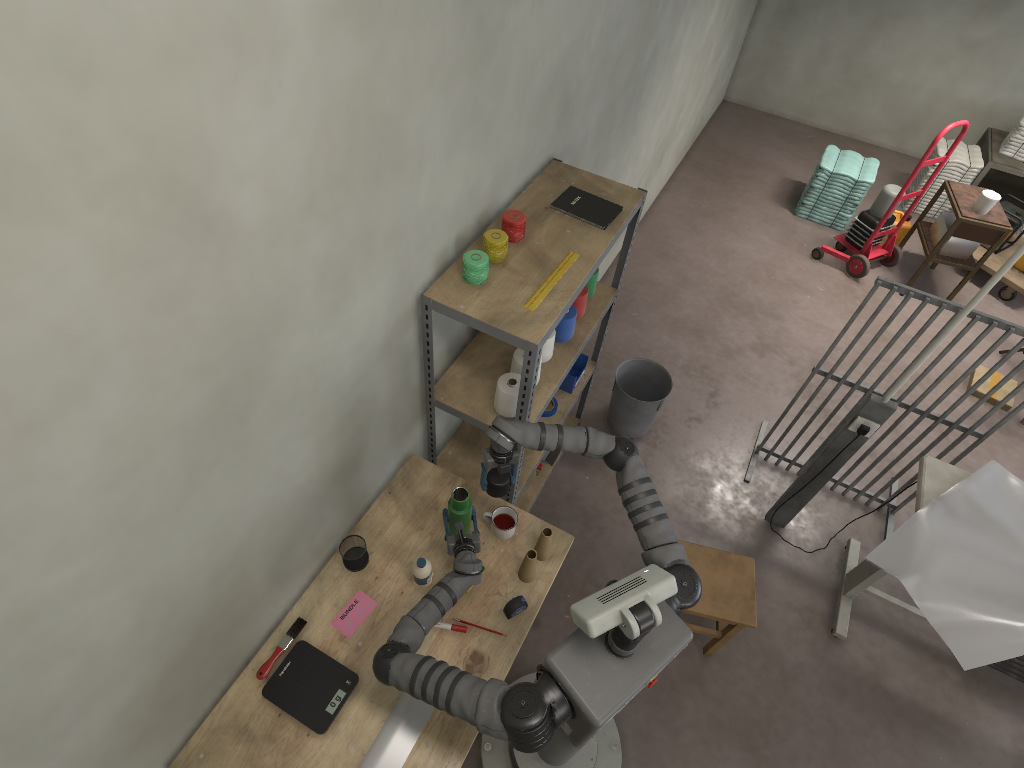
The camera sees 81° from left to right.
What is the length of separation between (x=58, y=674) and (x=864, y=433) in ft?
8.410

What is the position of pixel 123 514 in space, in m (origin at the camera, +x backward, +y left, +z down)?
(-1.045, 0.678, 0.228)

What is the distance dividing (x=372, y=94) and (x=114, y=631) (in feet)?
3.783

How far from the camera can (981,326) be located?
4.155 metres

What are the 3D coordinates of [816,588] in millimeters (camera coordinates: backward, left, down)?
(-2838, -1441, 968)

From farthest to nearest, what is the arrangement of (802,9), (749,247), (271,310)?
(802,9) > (749,247) > (271,310)

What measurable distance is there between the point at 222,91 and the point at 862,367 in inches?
155.97

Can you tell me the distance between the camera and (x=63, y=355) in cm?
82.3

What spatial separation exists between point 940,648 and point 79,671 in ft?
10.605

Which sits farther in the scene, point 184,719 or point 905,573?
point 905,573

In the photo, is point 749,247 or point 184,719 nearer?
point 184,719

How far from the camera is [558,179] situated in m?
2.167

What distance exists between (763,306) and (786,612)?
2.129 metres

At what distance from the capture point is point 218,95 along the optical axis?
0.872m

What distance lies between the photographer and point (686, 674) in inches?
100.21

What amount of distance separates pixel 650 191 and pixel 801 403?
6.363 ft

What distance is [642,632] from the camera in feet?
3.878

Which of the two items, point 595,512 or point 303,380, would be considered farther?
point 595,512

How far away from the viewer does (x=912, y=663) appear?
2651mm

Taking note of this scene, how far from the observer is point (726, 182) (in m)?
5.086

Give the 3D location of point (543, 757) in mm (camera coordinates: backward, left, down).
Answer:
(-2149, -113, 1339)

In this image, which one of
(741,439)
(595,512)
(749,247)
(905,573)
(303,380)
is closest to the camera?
(303,380)

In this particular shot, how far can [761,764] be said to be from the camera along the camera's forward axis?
7.726ft
